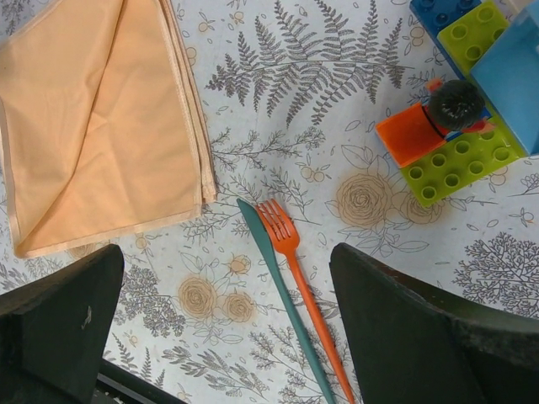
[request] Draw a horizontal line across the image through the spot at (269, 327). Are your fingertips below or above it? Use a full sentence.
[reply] The fingertips appear above the spot at (269, 327) in the image.
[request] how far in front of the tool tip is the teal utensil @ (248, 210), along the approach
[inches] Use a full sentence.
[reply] Moving straight along its axis, the tool tip reaches the level of the teal utensil @ (248, 210) after 4.6 in.
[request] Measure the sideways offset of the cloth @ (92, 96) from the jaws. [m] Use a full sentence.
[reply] With respect to the gripper tips, the lateral displacement of the cloth @ (92, 96) is 0.137 m left.
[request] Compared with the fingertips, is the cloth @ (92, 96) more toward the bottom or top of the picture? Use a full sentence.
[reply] The cloth @ (92, 96) is nearer the top of the picture than the fingertips.
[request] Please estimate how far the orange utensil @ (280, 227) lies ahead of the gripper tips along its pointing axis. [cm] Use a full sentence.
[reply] In the gripper's forward direction, the gap from the tips to the orange utensil @ (280, 227) measures 9.9 cm.
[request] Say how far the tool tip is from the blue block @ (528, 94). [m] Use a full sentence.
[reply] From the end effector fingertips to the blue block @ (528, 94) it is 0.200 m.
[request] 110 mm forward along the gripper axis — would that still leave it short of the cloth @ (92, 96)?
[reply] Yes
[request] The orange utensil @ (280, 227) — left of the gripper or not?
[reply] No
